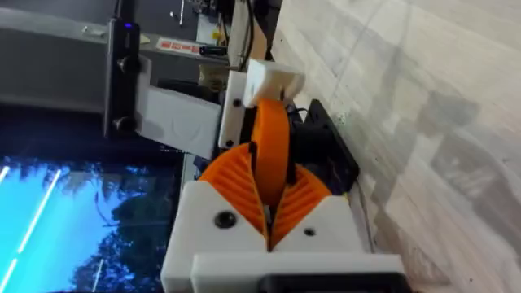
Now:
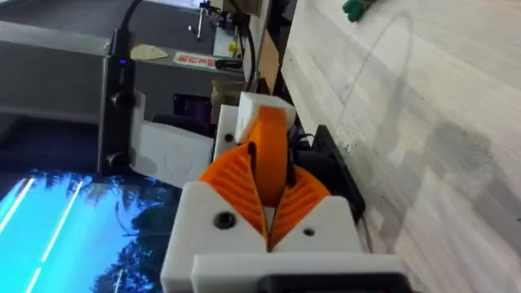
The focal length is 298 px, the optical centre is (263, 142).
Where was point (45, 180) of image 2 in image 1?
[20, 170]
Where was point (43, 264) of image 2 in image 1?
[20, 254]
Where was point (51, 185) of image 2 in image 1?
[26, 176]
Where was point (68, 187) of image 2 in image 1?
[44, 178]
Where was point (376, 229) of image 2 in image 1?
[369, 190]
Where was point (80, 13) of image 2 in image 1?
out of view
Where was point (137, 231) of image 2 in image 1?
[118, 221]
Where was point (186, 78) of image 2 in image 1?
[168, 65]
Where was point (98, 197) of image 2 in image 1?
[76, 188]
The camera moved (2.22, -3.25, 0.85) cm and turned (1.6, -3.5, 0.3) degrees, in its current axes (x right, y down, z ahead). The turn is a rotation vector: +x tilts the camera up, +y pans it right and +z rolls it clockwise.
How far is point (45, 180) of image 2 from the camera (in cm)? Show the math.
Match in image 1: (20, 170)
Lens distortion: small
With the camera's turn undone = (20, 170) rotated by (-1.6, 3.5, -0.3) degrees = (48, 178)
Shift in x = 48 - 45 = 3 px, too small to triangulate
Depth by eye ≈ 338.8 cm
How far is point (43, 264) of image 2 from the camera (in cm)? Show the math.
Match in image 1: (20, 254)
Lens distortion: small
With the camera's turn undone = (20, 254) rotated by (-1.6, 3.5, -0.3) degrees = (47, 259)
Shift in y = 259 - 264 = -5 px, too small to triangulate
Depth by eye ≈ 298.1 cm
